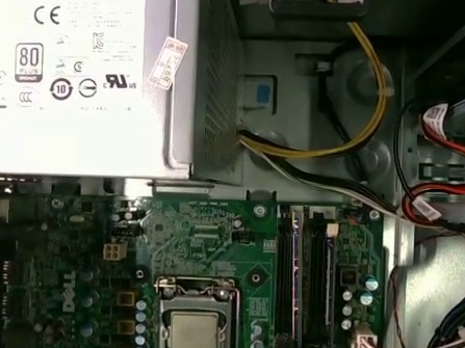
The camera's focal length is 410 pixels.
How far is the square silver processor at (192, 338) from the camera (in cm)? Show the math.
Physical size ≈ 3.1 cm
Opposite edges: (169, 338), (217, 338)
Apparent size = 217 − 169 = 48 px
Distance = focal length × physical size / apparent size = 410 × 3.1 / 48 = 26.5 cm
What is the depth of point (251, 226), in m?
0.265
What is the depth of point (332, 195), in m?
0.267
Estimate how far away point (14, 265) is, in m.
0.266
